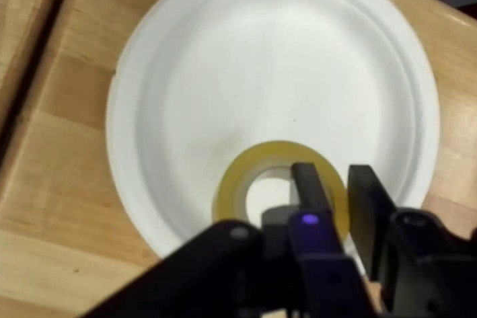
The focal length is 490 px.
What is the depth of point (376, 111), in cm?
24.0
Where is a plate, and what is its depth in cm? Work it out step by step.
Pixel: (285, 56)
Endpoints: (105, 124), (427, 61)
Apparent size = sqrt((427 - 105)^2 + (124 - 61)^2) = 328 px
Real size ≈ 15.0 cm
Depth = focal length * real size / apparent size = 490 * 15.0 / 328 = 22.4 cm
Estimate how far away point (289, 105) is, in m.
0.23
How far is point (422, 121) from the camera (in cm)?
23.6
